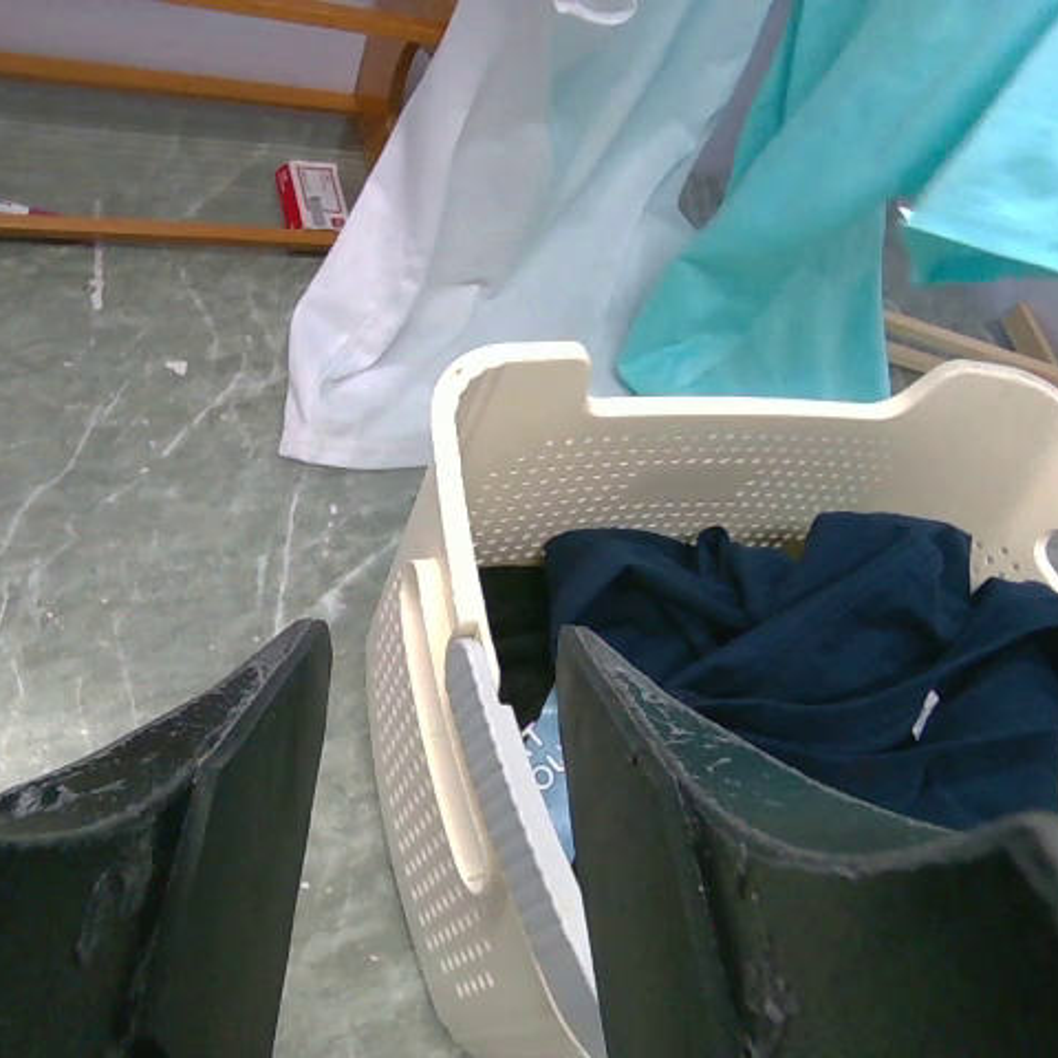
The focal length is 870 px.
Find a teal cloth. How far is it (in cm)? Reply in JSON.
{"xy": [1017, 203], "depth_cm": 35.9}
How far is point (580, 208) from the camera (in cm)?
64.1
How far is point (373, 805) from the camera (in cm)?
42.0
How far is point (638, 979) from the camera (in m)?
0.088
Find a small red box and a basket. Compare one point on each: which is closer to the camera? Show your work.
Small red box: at (311, 197), depth ≈ 62.1 cm
Basket: at (984, 450), depth ≈ 46.8 cm
Depths: 46.8 < 62.1
Closer to the camera: basket
